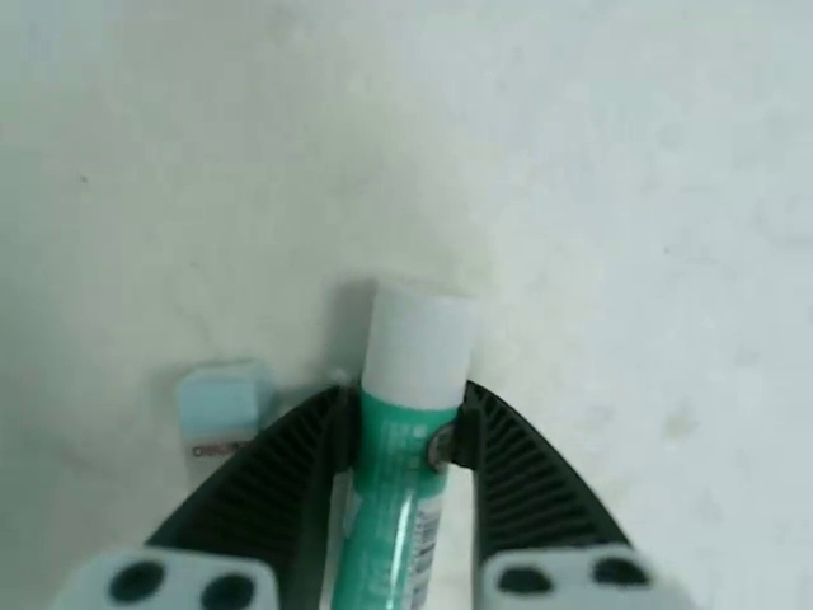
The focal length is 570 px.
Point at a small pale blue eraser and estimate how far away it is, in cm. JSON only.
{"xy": [221, 397], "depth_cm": 13.2}
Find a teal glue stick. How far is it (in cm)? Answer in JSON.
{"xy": [422, 331], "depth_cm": 11.7}
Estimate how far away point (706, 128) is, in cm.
13.6
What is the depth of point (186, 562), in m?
0.074
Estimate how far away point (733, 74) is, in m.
0.135
